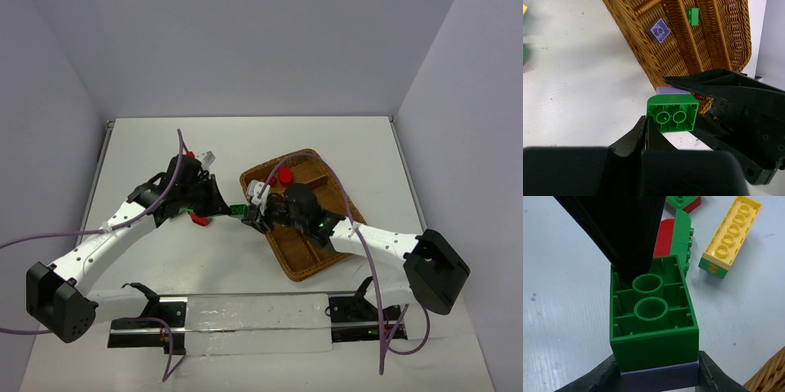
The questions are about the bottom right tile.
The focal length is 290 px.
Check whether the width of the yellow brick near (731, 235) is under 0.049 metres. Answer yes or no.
Yes
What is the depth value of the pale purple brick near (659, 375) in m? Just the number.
0.119
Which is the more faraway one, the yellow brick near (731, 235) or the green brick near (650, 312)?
yellow brick
